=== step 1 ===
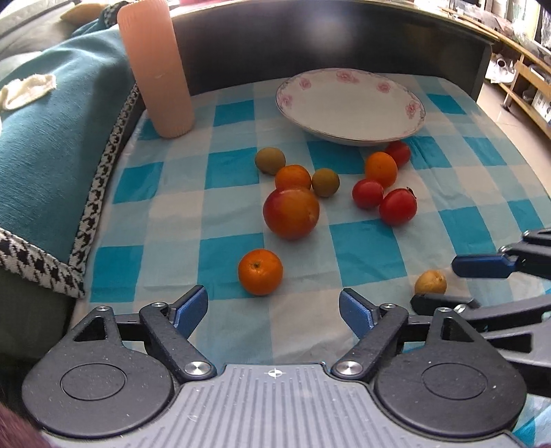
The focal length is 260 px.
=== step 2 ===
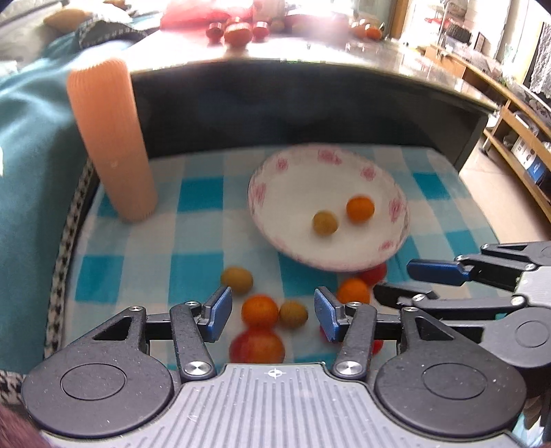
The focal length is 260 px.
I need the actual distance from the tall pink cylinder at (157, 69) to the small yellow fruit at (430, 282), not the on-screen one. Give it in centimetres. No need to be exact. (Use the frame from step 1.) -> 33
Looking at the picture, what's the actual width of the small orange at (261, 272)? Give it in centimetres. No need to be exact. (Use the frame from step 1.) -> 3
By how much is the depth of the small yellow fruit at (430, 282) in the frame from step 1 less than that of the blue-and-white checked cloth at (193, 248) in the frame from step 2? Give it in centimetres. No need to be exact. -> 10
